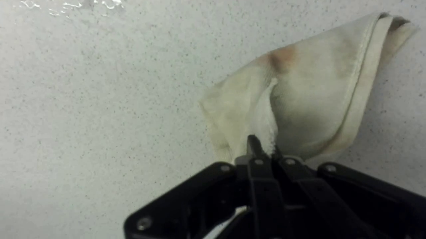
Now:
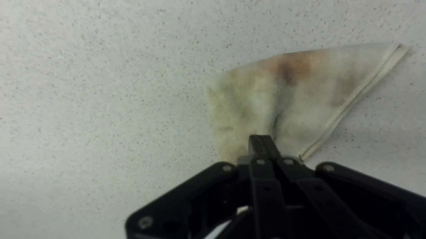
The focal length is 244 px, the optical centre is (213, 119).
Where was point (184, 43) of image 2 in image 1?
[174, 56]
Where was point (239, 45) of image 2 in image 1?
[227, 56]
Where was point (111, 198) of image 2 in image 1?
[103, 216]
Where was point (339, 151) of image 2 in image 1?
hidden
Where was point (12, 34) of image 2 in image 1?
[23, 51]
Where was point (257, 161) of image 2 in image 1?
on the gripper
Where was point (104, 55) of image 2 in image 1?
[100, 69]
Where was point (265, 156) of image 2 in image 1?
on the gripper
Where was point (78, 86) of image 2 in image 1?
[76, 99]
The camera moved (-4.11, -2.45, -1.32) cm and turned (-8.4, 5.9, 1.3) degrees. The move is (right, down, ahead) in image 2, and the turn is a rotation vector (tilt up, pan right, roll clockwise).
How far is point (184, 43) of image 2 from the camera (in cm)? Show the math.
Same point in image 1: (174, 56)
Lens distortion: small
With the camera's turn undone = (174, 56) rotated by (8.4, -5.9, -1.3) degrees = (143, 15)
Parallax in x = 143 − 184 = -41 px
Pixels from centre = 143 − 213 = -70 px
Depth = (focal length × move right − pixels from centre × move ahead) ÷ parallax = (244 × (-4.11) − (-70) × (-1.32)) ÷ (-41) = (-1002.84 − 92.4) ÷ (-41) = -1095.24 ÷ (-41) = 26.7 cm
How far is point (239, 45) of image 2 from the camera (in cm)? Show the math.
Same point in image 1: (227, 56)
Lens distortion: small
With the camera's turn undone = (227, 56) rotated by (8.4, -5.9, -1.3) degrees = (200, 16)
Parallax in x = 200 − 239 = -39 px
Pixels from centre = 200 − 213 = -13 px
Depth = (focal length × move right − pixels from centre × move ahead) ÷ parallax = (244 × (-4.11) − (-13) × (-1.32)) ÷ (-39) = (-1002.84 − 17.16) ÷ (-39) = -1020 ÷ (-39) = 26.2 cm
